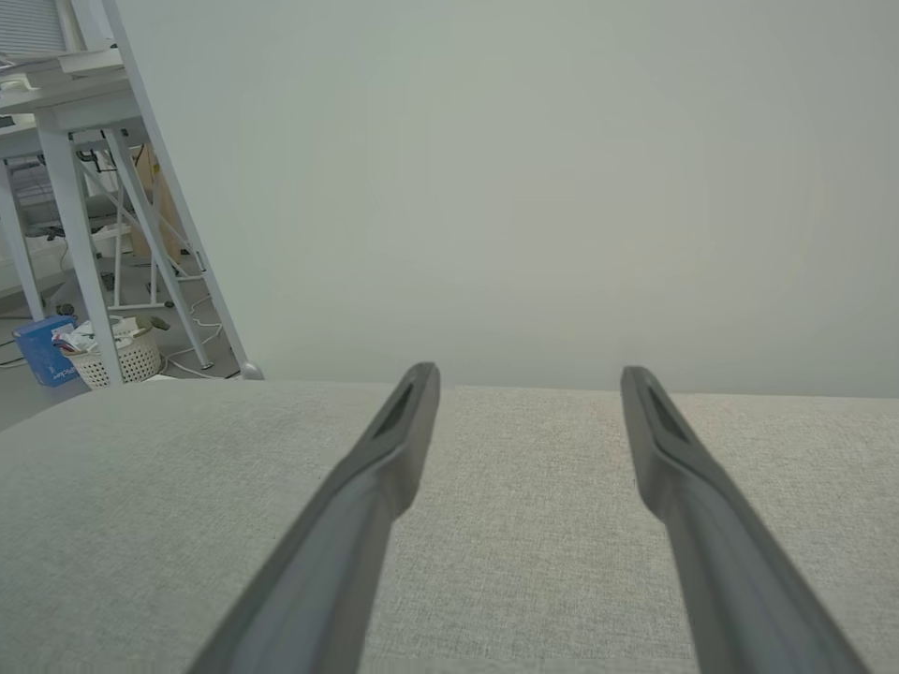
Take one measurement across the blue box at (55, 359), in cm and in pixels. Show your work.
True size ≈ 22.3 cm
Edges: (41, 320), (64, 381)
Size in pixels = √((64 − 41)² + (381 − 320)²) = 65 px
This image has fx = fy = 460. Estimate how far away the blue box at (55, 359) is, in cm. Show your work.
Depth = focal length × true size / size in pixels = 460 × 22.3 / 65 = 157.8 cm
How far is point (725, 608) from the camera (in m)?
0.059
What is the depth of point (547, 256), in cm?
59.7
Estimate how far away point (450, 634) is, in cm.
22.7
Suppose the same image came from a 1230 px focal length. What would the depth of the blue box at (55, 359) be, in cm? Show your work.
Depth = focal length × true size / size in pixels = 1230 × 22.3 / 65 = 422.0 cm
